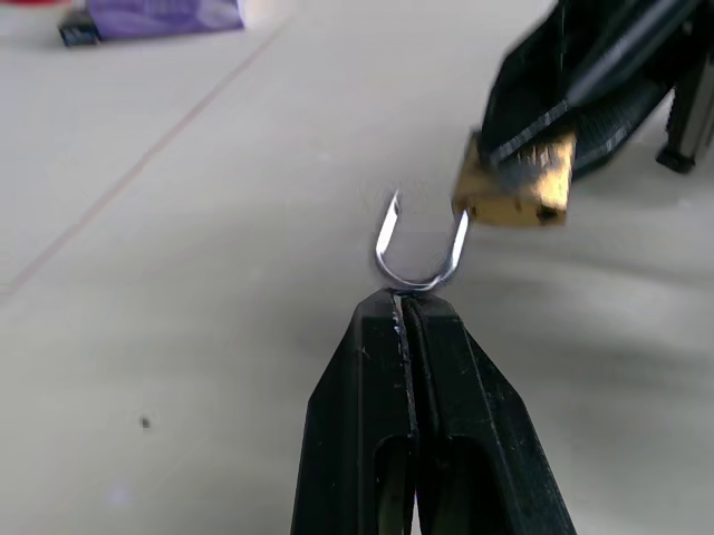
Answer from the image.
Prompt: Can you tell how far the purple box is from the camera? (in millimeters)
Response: 366 mm

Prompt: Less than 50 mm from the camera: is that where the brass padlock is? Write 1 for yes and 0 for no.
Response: 0

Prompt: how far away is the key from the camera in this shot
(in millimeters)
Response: This photo doesn't show any key.

